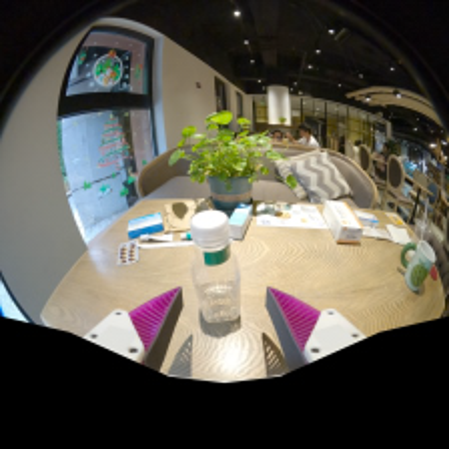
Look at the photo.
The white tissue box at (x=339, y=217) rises 5.0 centimeters from the tabletop.
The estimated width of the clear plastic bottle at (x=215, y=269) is 5.0 centimeters.
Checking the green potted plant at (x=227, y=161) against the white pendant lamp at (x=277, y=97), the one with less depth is the green potted plant.
